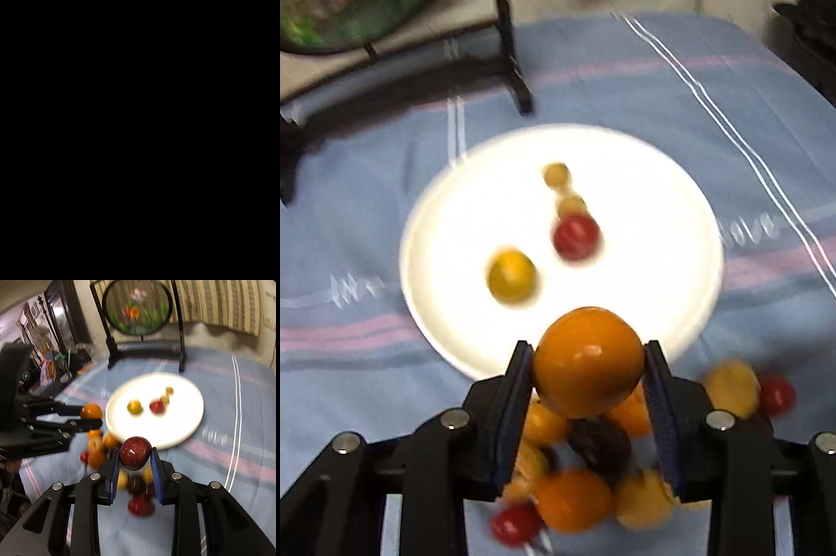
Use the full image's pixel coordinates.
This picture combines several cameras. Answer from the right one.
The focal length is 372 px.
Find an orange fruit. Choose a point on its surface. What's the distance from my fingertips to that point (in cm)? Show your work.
Where the fingertips would meet: at (584, 351), depth: about 13.1 cm
Orange fruit: at (589, 361), depth: about 10.3 cm
Forward = object depth - fingertip depth = 10.3 - 13.1 = -2.8 cm
Right of the fingertips: about 0.1 cm
Down from the fingertips: about -0.4 cm
Straight-line distance = sqrt(forward^2 + right^2 + down^2) = sqrt((-2.8)^2 + 0.1^2 + (-0.4)^2) = 2.8 cm
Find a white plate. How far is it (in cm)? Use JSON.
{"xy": [647, 174], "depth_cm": 34.0}
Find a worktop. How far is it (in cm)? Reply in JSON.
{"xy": [798, 162], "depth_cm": 36.7}
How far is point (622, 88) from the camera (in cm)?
44.3
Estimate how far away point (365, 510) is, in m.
0.051
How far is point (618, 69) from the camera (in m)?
0.465
